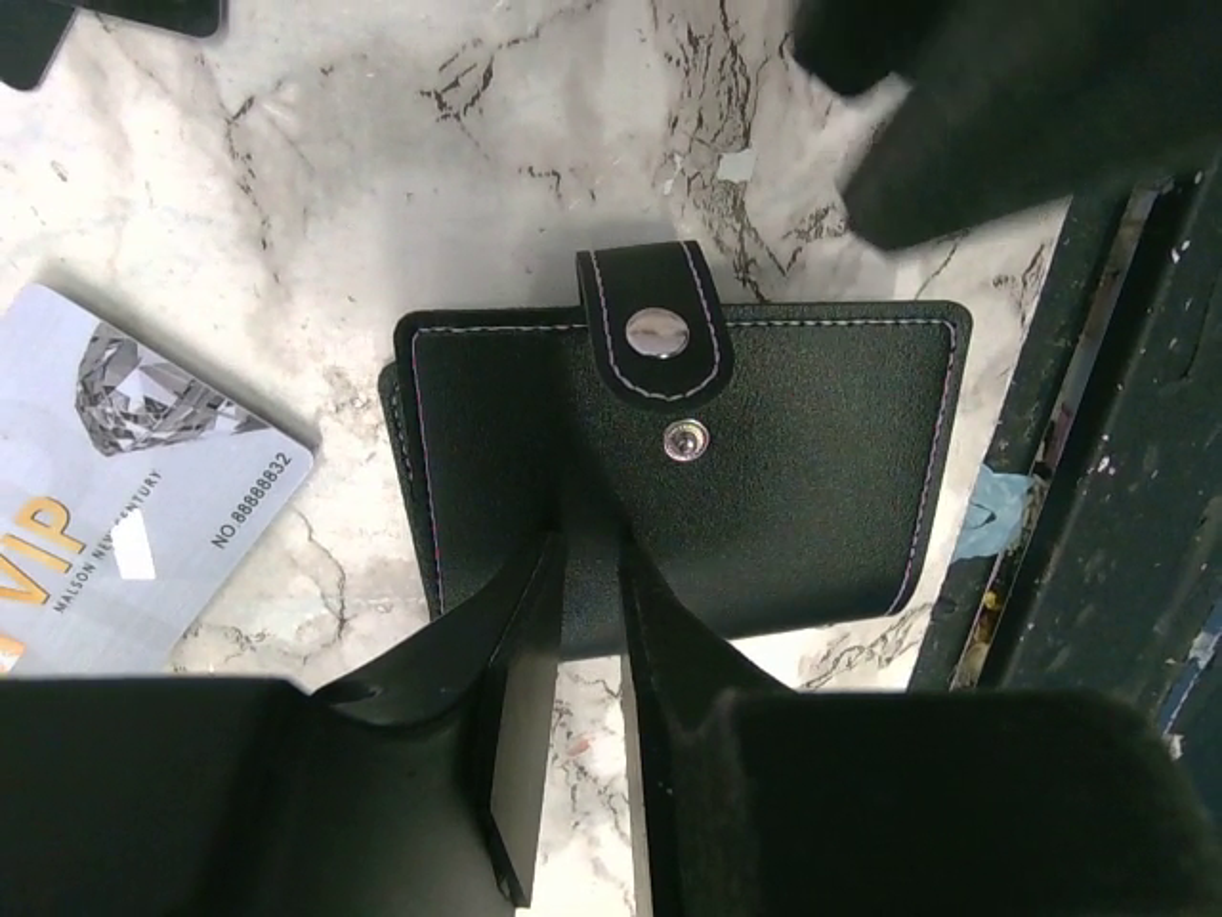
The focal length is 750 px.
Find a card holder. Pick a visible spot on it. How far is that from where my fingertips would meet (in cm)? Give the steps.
Where the fingertips would meet: pixel (583, 562), depth ~ 14.9 cm
Card holder: pixel (770, 457), depth ~ 14.3 cm
Ahead = object depth - fingertip depth = 14.3 - 14.9 = -0.6 cm
Right of the fingertips ~ 3.6 cm
Down from the fingertips ~ -2.1 cm
Total distance = sqrt(ahead**2 + right**2 + down**2) = sqrt((-0.6)**2 + 3.6**2 + (-2.1)**2) = 4.2 cm
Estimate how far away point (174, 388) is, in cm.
13.3
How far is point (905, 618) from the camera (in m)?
0.194
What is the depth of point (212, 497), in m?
0.143
